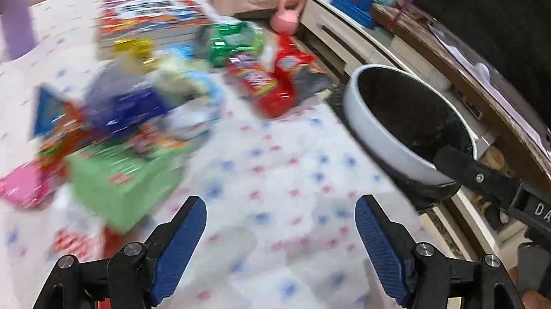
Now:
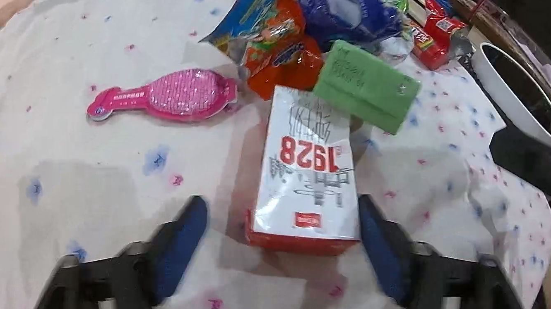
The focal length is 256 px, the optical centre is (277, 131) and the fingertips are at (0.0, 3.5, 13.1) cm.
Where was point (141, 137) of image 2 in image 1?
out of view
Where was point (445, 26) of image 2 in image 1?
[287, 65]
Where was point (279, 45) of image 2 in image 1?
[67, 145]
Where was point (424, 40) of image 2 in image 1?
[262, 86]
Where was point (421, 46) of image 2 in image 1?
[257, 93]
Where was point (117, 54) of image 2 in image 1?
out of view
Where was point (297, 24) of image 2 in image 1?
[79, 122]
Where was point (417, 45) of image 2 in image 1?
[253, 93]
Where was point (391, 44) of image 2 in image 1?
[177, 118]
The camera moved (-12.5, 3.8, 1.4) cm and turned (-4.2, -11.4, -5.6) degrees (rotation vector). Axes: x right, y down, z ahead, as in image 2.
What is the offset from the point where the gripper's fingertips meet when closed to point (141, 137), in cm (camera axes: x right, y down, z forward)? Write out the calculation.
In image 1: out of view, so can't triangulate
Depth by eye ≈ 13.9 cm
Right of the camera ≈ -8.3 cm
Down from the camera ≈ 0.4 cm
From the fingertips = (right, down, depth) - fingertips = (-8.3, 0.4, 13.9) - (0.0, 3.5, 13.1) = (-8.3, -3.1, 0.8) cm
Between the fingers? no
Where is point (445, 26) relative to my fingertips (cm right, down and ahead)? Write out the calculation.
In image 1: (287, 65)
Lens distortion: too large to triangulate
Depth by eye ≈ 22.8 cm
Right of the camera ≈ 19.2 cm
Down from the camera ≈ -12.0 cm
From the fingertips = (right, down, depth) - fingertips = (19.2, -12.0, 22.8) - (0.0, 3.5, 13.1) = (19.2, -15.5, 9.7) cm
Between the fingers? no
